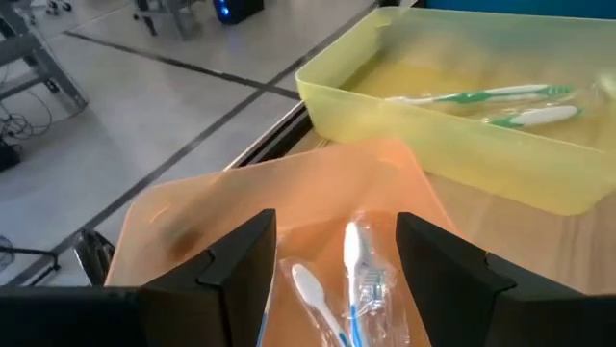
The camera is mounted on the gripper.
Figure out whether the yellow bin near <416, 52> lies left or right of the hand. Right.
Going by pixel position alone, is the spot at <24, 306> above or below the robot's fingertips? The spot at <24, 306> appears below the robot's fingertips in the photo.
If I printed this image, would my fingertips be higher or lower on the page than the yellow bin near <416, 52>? The fingertips are lower in the image.
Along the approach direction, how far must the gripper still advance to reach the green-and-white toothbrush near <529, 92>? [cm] 22.0 centimetres ahead.
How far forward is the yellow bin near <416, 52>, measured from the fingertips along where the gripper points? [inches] About 12.5 inches, forward only.
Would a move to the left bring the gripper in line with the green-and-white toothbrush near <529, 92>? no
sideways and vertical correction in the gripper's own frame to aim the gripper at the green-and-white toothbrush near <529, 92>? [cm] Shift 20.7 centimetres to the right and 2.9 centimetres up.
